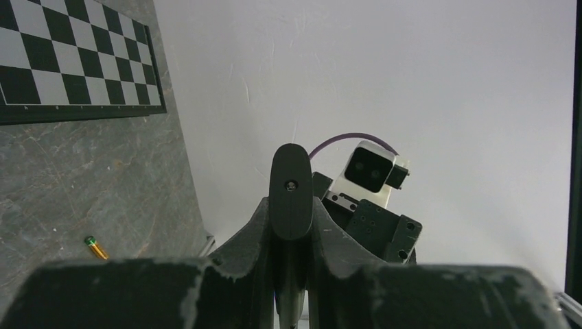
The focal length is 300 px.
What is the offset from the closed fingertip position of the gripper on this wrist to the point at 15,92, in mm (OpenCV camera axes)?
(-263, -88, 128)

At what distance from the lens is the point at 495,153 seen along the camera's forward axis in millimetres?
728

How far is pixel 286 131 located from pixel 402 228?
0.505 m

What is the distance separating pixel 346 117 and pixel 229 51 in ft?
1.052

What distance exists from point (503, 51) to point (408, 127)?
0.268 m

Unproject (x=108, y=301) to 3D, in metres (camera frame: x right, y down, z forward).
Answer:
(-0.020, 0.015, 0.032)

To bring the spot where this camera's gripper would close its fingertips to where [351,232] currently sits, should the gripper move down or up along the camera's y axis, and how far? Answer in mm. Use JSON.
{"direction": "down", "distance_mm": 44}

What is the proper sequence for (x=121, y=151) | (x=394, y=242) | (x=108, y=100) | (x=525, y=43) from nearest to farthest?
(x=394, y=242), (x=108, y=100), (x=121, y=151), (x=525, y=43)

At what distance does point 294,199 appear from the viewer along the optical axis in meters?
0.100

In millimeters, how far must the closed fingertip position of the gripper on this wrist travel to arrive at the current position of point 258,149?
612

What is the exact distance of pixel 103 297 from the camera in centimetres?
3.2

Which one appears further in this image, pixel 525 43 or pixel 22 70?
pixel 525 43

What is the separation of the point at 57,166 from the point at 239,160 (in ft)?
1.406

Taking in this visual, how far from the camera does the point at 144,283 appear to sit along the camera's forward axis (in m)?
0.033

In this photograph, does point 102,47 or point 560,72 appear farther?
point 560,72

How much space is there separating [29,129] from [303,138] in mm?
522

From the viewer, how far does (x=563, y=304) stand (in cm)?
77.2

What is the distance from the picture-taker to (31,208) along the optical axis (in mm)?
317

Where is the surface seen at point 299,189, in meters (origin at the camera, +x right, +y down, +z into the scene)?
(0.001, 0.008, 0.102)

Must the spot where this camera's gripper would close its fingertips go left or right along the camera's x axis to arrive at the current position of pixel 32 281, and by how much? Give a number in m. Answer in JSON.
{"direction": "left", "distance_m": 0.029}

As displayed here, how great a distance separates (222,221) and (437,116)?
610mm

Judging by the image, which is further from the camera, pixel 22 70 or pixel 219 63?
pixel 219 63

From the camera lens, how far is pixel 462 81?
2.283ft

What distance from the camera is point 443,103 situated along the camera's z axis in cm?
70.9

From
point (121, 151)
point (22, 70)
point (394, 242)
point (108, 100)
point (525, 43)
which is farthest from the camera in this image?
point (525, 43)

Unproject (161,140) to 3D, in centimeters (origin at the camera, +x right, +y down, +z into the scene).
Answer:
(-27.5, -5.2, 60.7)

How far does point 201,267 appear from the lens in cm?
3.6
